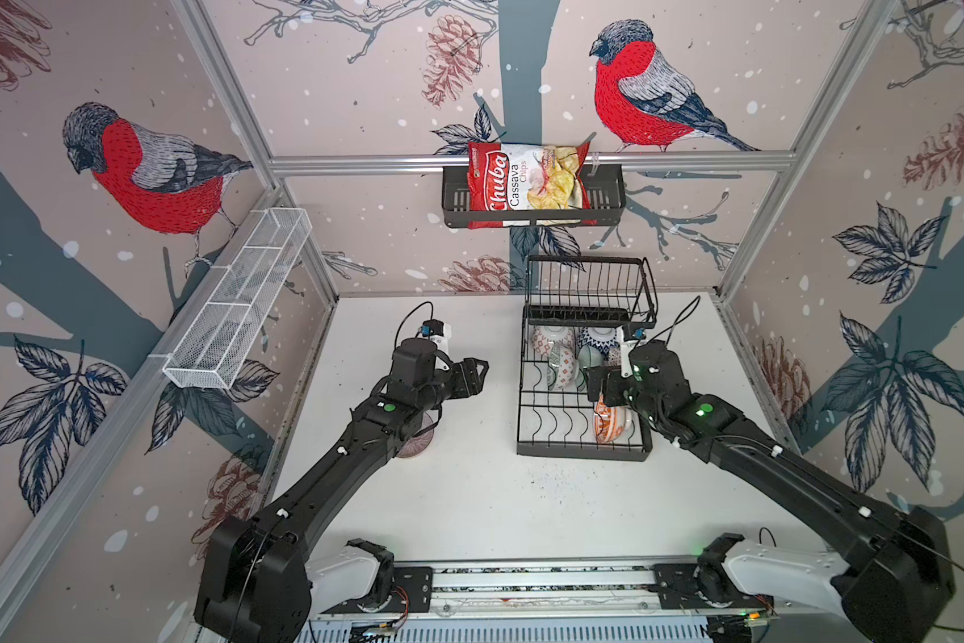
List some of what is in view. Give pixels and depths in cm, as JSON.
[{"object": "red cassava chips bag", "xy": [508, 186], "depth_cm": 88.3}]
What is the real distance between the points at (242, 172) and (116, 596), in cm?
78.0
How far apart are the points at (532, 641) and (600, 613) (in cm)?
12.9
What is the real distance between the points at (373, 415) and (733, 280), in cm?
110.3
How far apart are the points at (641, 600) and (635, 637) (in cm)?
5.6
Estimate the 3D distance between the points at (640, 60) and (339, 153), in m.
0.67
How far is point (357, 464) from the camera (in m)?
0.51
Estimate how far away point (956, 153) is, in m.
0.61
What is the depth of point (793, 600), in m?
0.54
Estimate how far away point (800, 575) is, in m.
0.52
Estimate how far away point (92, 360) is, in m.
0.57
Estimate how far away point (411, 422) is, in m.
0.60
